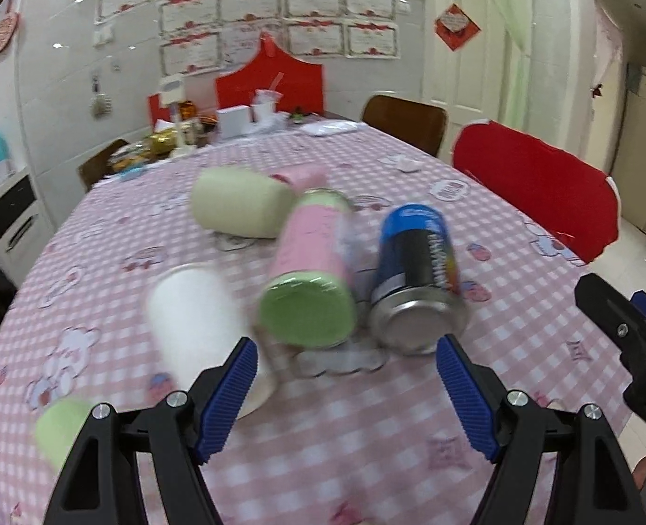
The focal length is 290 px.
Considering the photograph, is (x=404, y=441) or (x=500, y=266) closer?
(x=404, y=441)

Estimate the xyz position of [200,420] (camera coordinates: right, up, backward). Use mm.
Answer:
(-37, -46, -70)

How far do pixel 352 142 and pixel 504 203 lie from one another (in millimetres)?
380

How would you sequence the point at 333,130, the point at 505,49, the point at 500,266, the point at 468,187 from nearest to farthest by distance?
the point at 500,266 → the point at 468,187 → the point at 333,130 → the point at 505,49

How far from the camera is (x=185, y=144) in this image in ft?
2.286

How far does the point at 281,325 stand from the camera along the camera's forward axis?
0.185 m

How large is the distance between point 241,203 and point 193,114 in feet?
3.220

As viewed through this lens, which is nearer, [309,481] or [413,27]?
[309,481]

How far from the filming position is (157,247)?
0.327m

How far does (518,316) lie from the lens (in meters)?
0.207

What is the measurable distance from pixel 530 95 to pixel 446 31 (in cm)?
79.8

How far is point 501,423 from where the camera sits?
63 mm

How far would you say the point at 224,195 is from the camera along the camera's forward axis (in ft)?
0.933

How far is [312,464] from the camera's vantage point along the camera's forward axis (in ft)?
0.449

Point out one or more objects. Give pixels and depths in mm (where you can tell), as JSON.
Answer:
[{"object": "blue-and-black can", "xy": [415, 275], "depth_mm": 166}, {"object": "small green cup", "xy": [62, 429]}, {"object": "brown chair", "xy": [403, 120], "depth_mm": 802}, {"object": "pink checked tablecloth", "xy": [343, 457], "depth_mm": 139}, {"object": "red-covered chair", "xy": [534, 190], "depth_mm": 475}, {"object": "pale green cup", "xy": [235, 204], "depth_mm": 283}]

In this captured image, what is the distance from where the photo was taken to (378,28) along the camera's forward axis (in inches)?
39.58

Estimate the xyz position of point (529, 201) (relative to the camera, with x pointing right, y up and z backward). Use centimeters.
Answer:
(43.7, 13.4, -49.3)

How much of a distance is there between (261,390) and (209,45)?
1279 millimetres
